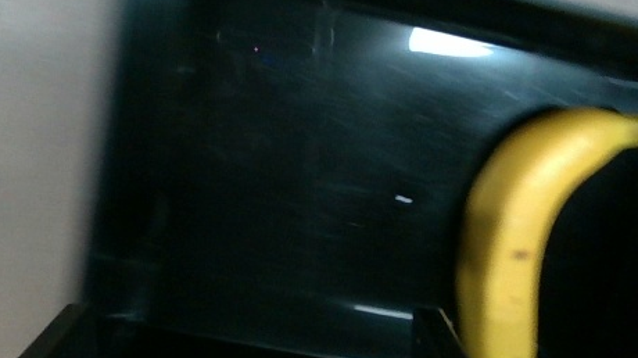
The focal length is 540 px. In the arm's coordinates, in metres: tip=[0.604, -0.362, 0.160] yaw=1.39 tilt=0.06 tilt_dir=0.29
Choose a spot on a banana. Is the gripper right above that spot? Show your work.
Banana: pixel (552, 153)
Spot straight below the gripper: (263, 197)
Gap right in the image ≈ 0.159 m
Gap up in the image ≈ 0.029 m
Image right, in the arm's axes = (cos(yaw), sin(yaw)) = (cos(1.39), sin(1.39)) = (0.180, 0.984)
Image up, in the arm's axes = (-sin(yaw), cos(yaw)) = (-0.984, 0.180)
Move = gap right × image right + gap up × image up = 0.159 × (0.180, 0.984) + 0.029 × (-0.984, 0.180) = (0.000, 0.162) m
Goal = tip + move = (0.604, -0.362) + (0.000, 0.162) = (0.604, -0.200) m
Length of the move = √(0.000² + 0.162²) = 0.162 m
Lined up (within 0.02 m)? 0.162 ≥ 0.02, so no
